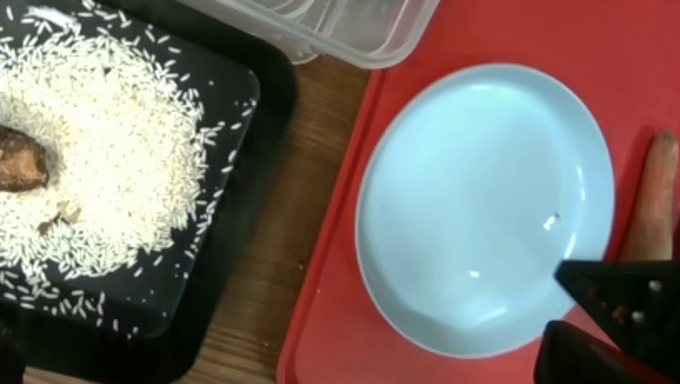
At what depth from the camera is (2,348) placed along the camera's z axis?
8.6 centimetres

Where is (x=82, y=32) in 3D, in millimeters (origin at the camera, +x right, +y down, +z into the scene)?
(-131, -81, 257)

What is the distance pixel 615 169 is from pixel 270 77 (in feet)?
0.865

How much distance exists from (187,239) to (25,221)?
0.085 m

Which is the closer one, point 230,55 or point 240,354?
point 230,55

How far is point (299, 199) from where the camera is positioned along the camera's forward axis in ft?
1.063

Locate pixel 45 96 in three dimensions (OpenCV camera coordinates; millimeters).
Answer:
(-149, -48, 256)

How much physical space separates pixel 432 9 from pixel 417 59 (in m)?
0.115

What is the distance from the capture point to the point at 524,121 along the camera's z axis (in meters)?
0.366

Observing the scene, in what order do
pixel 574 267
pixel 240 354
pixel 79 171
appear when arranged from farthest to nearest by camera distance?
pixel 574 267 → pixel 240 354 → pixel 79 171

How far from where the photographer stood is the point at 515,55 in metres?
0.357

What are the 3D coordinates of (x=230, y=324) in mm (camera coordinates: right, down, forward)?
(-66, 79, 323)

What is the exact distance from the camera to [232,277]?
31.7cm

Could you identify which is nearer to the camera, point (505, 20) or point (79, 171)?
point (79, 171)

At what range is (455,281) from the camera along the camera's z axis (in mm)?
372

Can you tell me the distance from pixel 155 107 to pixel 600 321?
0.951ft

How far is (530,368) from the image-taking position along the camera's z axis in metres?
0.414

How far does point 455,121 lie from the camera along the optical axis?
0.346 meters

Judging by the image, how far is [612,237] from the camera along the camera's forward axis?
414 millimetres

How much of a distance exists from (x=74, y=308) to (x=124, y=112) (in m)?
0.110

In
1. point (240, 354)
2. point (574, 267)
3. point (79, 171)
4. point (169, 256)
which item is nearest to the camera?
point (79, 171)

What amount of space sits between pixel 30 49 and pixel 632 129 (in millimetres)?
392

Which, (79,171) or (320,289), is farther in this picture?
(320,289)
